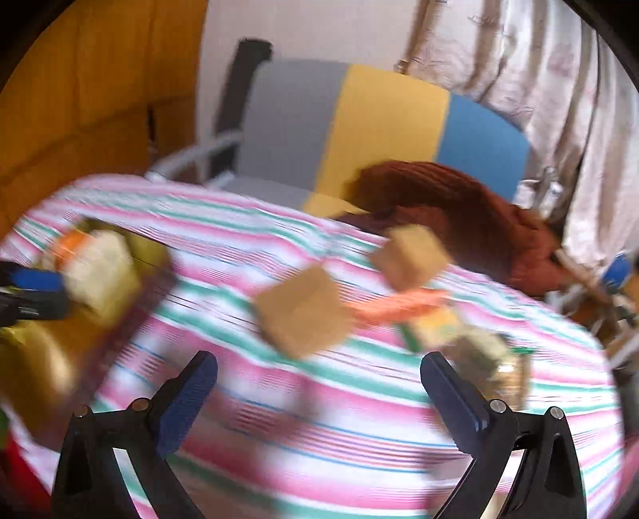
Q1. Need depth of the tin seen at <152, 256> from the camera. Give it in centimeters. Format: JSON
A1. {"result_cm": 27.0}

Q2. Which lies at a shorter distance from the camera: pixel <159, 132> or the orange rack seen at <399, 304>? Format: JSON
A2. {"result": "orange rack seen at <399, 304>"}

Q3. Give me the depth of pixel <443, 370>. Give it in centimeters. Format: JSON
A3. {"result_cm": 8.4}

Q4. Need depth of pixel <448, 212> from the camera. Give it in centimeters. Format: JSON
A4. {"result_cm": 59.1}

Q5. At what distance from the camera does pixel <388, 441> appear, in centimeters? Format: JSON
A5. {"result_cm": 18.5}

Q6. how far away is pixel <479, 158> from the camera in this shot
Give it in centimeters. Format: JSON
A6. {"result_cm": 66.7}

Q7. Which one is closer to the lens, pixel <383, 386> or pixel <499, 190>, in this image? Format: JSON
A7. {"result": "pixel <383, 386>"}

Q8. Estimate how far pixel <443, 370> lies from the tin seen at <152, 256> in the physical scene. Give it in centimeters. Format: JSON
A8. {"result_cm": 33.3}

